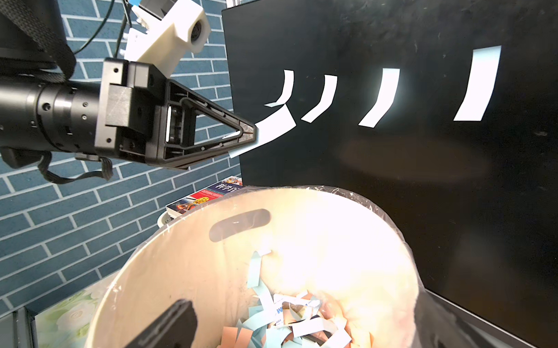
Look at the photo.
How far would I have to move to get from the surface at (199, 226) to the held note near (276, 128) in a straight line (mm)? 172
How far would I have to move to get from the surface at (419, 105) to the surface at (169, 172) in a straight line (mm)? 726
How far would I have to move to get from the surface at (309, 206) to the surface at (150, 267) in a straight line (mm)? 199
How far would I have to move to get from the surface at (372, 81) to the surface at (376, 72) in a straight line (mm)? 11
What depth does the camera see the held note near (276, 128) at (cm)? 21.5
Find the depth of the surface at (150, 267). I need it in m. 0.252
